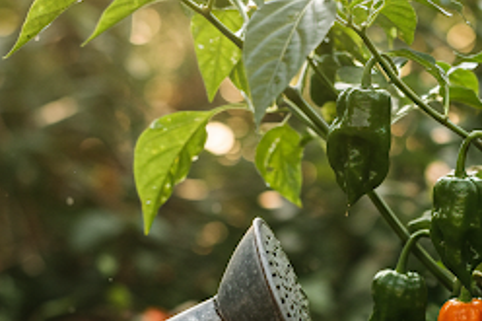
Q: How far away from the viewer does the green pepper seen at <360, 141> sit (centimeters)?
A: 76.7 centimeters
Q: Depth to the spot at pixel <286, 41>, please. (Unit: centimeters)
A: 70.8 centimeters
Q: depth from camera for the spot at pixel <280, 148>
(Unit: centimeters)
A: 89.7 centimeters
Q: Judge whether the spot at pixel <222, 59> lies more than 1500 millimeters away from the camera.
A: No
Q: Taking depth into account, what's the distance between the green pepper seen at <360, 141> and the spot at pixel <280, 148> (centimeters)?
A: 13.8 centimeters
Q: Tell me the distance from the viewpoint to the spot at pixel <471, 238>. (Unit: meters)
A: 0.760 meters
